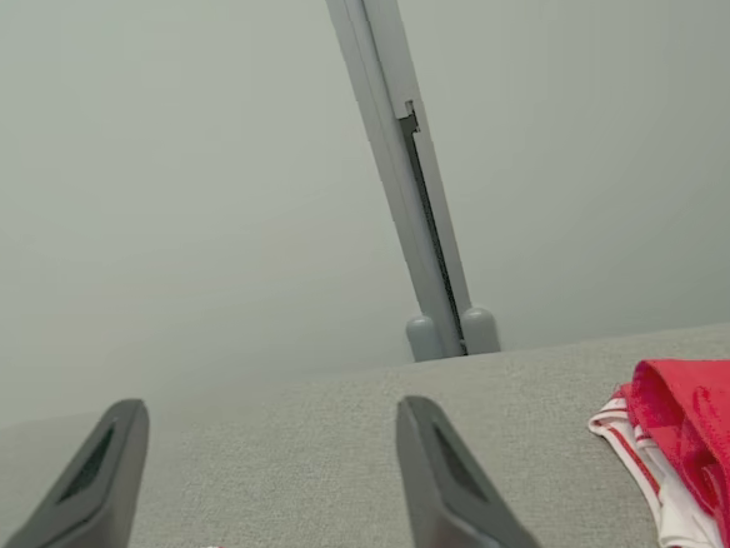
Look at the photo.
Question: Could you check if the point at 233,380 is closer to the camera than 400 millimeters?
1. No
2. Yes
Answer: 1

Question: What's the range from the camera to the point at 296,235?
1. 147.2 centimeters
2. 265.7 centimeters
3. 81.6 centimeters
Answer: 3

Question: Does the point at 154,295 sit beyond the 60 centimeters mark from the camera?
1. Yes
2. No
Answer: 1

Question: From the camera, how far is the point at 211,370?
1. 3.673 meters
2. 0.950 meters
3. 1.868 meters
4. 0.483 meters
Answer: 2

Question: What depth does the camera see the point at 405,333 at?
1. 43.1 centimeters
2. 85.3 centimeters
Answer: 2

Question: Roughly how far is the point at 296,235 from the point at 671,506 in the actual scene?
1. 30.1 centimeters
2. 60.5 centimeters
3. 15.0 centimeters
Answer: 2

